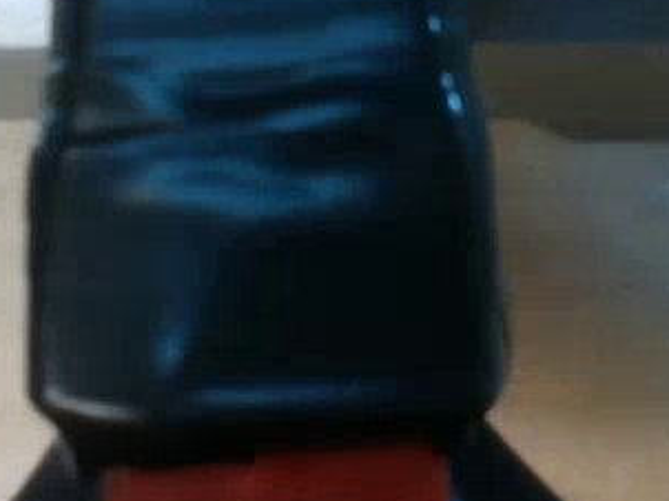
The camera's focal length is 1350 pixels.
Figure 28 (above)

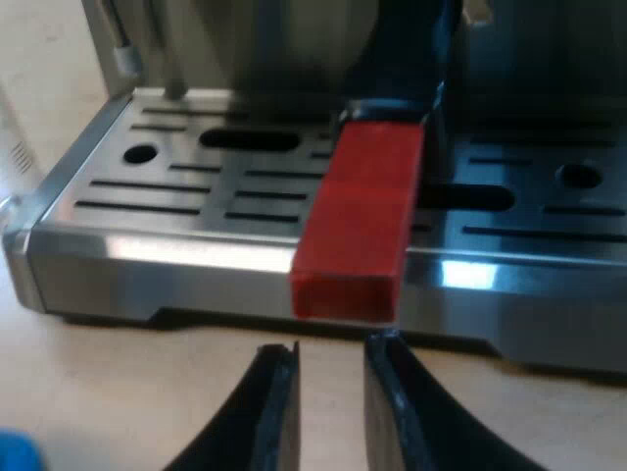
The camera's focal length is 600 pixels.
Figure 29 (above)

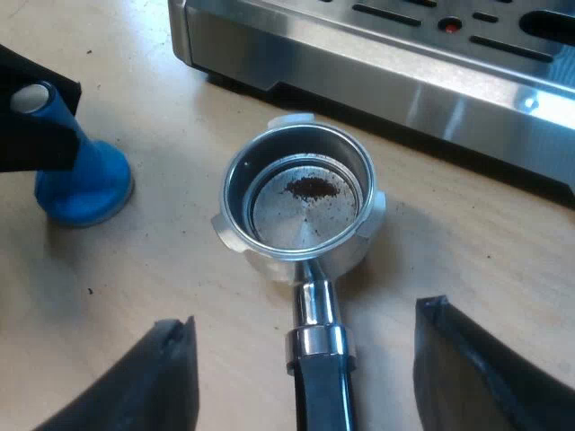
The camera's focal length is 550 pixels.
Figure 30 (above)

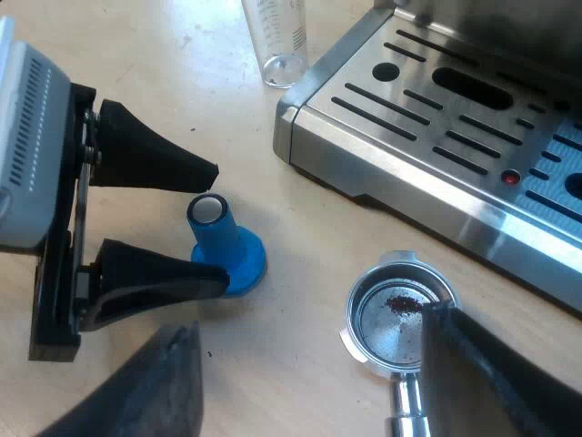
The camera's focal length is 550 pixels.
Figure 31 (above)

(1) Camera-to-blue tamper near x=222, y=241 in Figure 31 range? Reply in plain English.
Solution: About 0.334 meters.
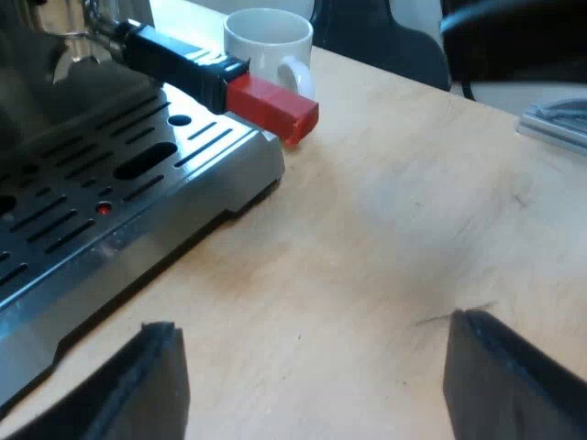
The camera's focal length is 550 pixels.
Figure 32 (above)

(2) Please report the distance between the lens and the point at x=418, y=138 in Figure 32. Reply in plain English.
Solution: Maybe 0.564 meters.
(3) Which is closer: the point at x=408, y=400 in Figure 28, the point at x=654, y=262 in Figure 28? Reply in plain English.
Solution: The point at x=408, y=400 in Figure 28 is closest.
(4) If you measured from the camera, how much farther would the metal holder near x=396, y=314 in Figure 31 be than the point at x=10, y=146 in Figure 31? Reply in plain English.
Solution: About 0.087 meters further away.
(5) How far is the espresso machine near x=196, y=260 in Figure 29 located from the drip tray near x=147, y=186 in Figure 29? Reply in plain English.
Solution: Estimated: 0.060 meters.
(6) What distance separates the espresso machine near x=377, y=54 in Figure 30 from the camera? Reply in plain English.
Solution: 0.252 meters or so.
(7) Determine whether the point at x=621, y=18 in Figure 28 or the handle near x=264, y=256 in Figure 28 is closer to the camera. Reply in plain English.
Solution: That's the handle near x=264, y=256 in Figure 28.
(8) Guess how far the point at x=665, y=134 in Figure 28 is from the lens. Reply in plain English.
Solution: Somewhere near 0.221 meters.
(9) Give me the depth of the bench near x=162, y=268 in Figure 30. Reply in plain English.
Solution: Maybe 0.270 meters.
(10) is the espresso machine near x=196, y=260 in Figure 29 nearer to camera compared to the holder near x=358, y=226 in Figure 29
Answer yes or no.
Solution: No.
